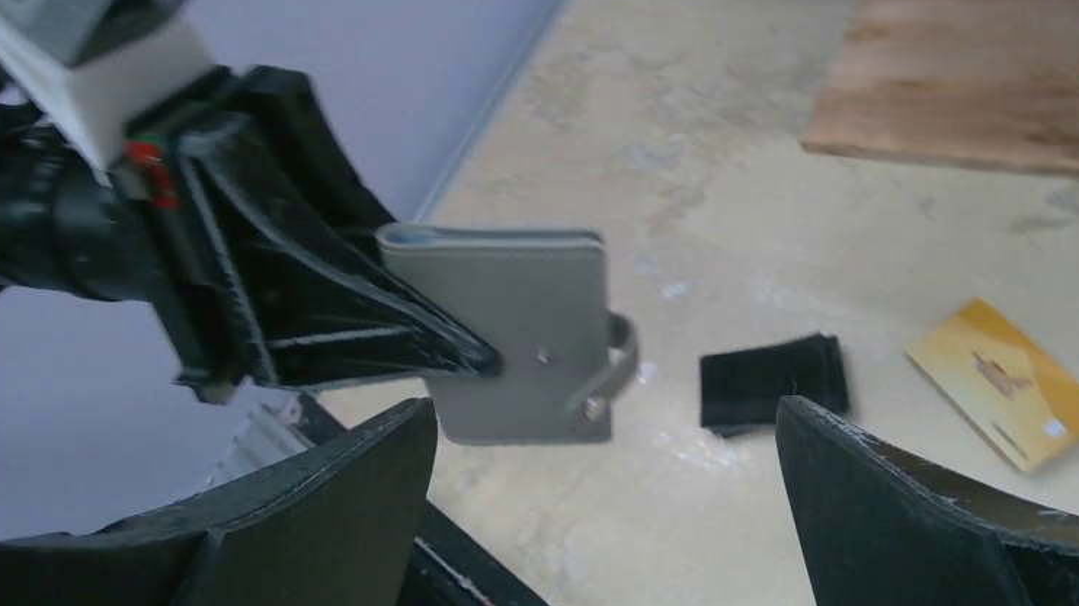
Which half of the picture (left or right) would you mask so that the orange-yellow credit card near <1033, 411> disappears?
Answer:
Right
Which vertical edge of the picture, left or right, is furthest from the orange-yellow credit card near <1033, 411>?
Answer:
Left
